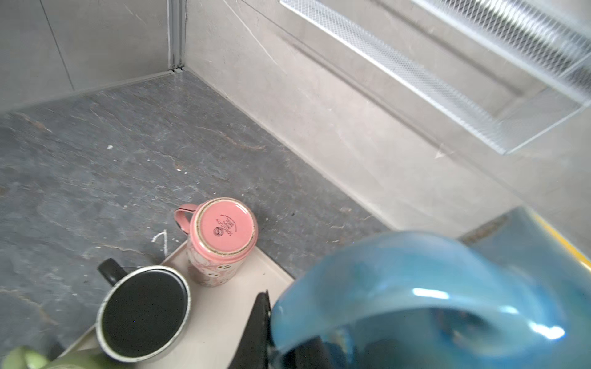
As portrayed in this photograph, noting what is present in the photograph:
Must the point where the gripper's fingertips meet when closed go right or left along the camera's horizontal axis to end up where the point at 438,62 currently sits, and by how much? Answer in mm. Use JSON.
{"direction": "right", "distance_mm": 288}

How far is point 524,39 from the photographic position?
303 mm

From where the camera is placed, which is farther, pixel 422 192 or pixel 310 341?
pixel 422 192

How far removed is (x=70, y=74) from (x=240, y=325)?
634mm

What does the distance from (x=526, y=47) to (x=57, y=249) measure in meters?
0.721

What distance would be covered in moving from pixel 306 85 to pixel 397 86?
0.205m

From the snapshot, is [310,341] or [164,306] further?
[164,306]

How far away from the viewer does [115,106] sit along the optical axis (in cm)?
46.2

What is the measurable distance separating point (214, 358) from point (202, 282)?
9.2 cm

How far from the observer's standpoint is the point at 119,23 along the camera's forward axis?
49.9cm

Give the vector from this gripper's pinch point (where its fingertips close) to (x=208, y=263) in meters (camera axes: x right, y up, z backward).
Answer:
(-0.086, -0.038, -0.154)

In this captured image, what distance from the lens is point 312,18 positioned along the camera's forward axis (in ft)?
1.131

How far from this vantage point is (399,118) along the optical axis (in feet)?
1.495

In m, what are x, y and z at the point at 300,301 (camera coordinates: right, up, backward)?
(0.006, -0.036, -0.069)

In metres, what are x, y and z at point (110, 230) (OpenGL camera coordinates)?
(-0.266, -0.067, -0.323)

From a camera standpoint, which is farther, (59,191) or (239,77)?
(239,77)

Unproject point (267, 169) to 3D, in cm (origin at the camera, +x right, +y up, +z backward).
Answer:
(-3.6, 3.4, -51.7)

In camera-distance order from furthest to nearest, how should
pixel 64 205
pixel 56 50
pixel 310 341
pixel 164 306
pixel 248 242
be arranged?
pixel 56 50
pixel 64 205
pixel 248 242
pixel 164 306
pixel 310 341

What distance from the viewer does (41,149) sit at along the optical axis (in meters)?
0.354

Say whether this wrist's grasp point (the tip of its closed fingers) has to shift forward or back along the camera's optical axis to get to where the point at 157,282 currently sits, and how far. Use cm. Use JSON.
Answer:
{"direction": "forward", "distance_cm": 13.1}

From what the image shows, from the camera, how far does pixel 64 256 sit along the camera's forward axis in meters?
0.285

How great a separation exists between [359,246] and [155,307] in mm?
234

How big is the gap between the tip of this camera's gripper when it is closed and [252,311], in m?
0.019

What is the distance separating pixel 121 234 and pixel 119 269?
11.9 centimetres

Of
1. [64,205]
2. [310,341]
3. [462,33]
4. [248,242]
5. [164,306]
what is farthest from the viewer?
[462,33]

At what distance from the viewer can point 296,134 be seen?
606 millimetres

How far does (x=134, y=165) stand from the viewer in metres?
0.397
